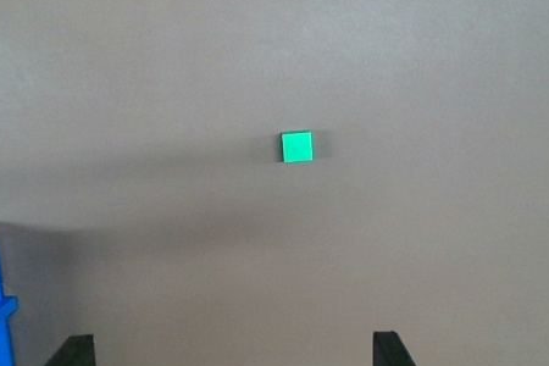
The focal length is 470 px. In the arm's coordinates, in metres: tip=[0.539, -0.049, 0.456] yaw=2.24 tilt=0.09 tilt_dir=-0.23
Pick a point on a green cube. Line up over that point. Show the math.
Green cube: pixel (297, 143)
Spot straight below the gripper: (278, 154)
Gap right in the picture ~ 0.023 m
Gap up in the picture ~ 0.018 m
Picture right, in the arm's axes = (cos(yaw), sin(yaw)) = (cos(2.24), sin(2.24)) = (-0.620, 0.784)
Picture up, in the arm's axes = (-sin(yaw), cos(yaw)) = (-0.784, -0.620)
Move = gap right * picture right + gap up * picture up = 0.023 * (-0.620, 0.784) + 0.018 * (-0.784, -0.620) = (-0.028, 0.007) m
Goal = tip + move = (0.539, -0.049) + (-0.028, 0.007) = (0.511, -0.042) m
Distance to move = sqrt((-0.028)**2 + 0.007**2) = 0.029 m
Already lined up (within 0.02 m)? 0.029 >= 0.02, so no
